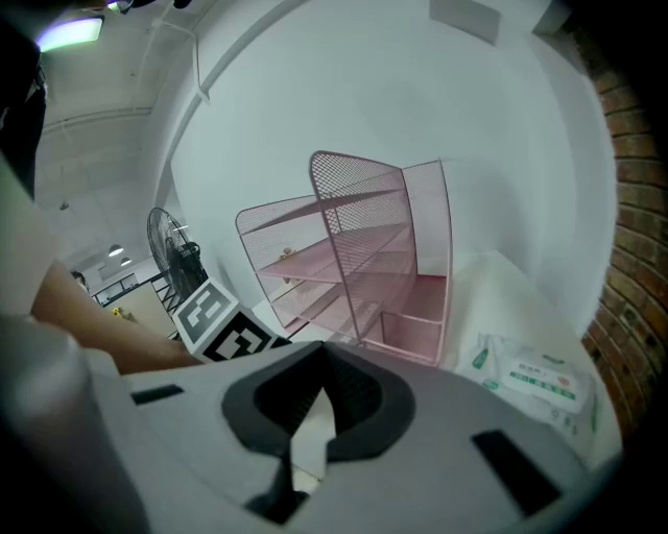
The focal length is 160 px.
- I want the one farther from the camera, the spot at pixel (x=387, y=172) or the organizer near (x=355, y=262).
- the spot at pixel (x=387, y=172)
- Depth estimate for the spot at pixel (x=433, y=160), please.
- roughly 0.36m
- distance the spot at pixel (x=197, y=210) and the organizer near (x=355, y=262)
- roughly 1.52m
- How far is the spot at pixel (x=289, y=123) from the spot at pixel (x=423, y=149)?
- roughly 0.50m
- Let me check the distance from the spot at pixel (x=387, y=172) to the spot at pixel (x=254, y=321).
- roughly 0.30m
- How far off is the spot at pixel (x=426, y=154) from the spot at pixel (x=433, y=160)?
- roughly 0.03m
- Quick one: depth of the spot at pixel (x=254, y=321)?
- roughly 0.14m
